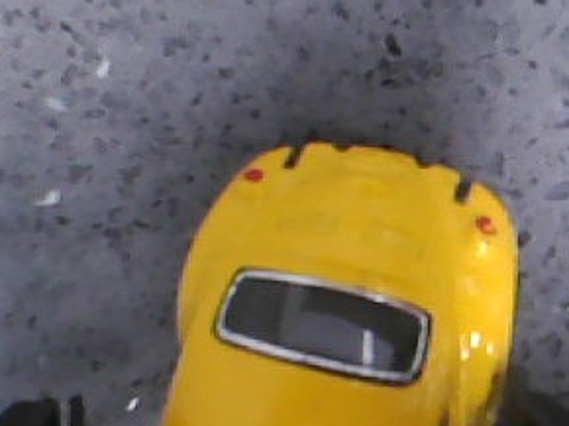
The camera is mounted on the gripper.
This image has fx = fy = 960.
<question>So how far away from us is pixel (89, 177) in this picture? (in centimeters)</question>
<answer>16.0</answer>
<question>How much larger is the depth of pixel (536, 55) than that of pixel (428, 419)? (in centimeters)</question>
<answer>3.1</answer>
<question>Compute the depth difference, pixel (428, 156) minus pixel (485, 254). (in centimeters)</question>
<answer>2.5</answer>
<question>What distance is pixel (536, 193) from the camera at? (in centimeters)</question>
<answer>14.2</answer>
